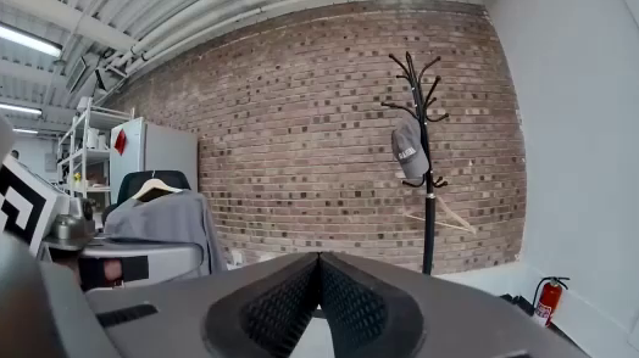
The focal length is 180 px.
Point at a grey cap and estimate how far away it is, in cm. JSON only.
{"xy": [406, 136], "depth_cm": 80.3}
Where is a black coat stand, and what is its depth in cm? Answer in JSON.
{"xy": [410, 74], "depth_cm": 92.2}
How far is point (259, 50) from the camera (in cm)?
147.0
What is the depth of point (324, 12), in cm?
137.7
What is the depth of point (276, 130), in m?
1.386
